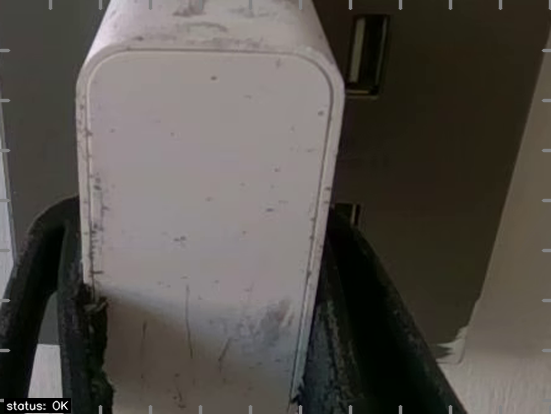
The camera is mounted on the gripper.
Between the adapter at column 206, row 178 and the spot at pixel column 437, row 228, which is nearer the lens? adapter at column 206, row 178
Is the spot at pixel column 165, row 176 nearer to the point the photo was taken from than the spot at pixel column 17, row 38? yes
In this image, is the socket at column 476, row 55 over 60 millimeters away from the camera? yes
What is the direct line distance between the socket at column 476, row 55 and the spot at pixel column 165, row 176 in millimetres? 65
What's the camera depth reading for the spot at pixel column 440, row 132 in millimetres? 147
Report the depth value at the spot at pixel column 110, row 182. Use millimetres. 99
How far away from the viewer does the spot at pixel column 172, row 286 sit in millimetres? 106
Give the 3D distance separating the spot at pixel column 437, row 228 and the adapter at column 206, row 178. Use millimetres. 68
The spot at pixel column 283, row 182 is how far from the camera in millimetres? 101
